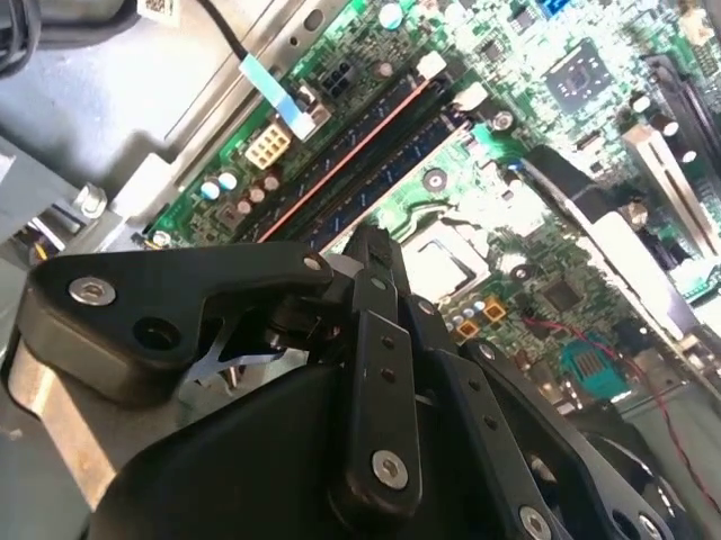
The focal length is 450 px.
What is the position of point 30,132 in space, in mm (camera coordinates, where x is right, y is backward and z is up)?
(-156, -210, 65)

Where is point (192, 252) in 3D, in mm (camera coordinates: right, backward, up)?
(-33, -89, 3)

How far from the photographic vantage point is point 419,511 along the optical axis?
65 mm

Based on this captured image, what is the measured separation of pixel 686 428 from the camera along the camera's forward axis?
0.220 m

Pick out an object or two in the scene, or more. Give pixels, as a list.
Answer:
- ram (344, 163)

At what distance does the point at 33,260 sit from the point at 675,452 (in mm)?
321

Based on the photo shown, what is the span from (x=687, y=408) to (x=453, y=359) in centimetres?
20.5

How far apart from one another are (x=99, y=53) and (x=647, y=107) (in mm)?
241

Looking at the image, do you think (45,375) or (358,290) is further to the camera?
(358,290)

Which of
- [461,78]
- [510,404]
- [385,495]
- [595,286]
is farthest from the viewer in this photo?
[595,286]

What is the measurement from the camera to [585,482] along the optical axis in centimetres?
8.2

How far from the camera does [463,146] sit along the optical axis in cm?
20.3

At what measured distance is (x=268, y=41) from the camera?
19.0 cm

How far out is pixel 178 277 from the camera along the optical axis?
0.081 meters

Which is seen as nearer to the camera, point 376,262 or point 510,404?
point 510,404

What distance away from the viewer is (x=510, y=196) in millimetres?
217

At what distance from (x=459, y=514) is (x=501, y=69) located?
0.571ft

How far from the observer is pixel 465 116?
175mm
